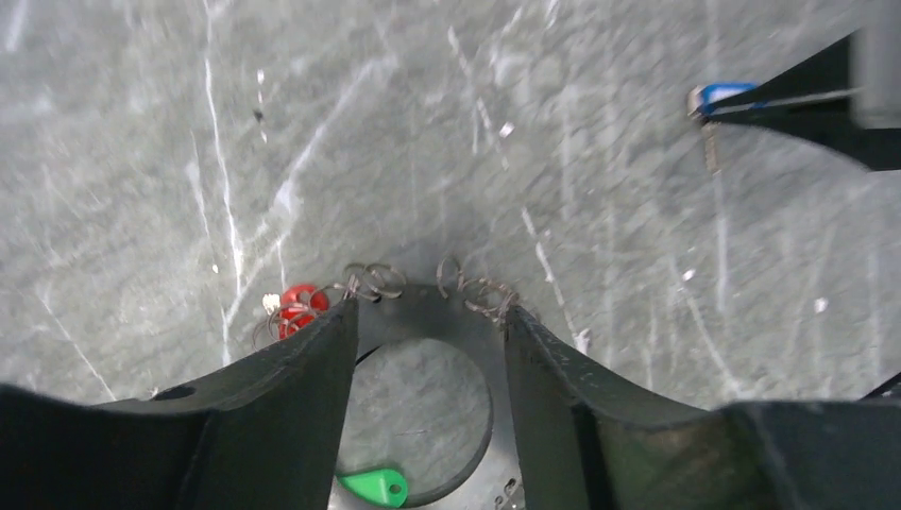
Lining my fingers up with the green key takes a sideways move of 2.9 cm left.
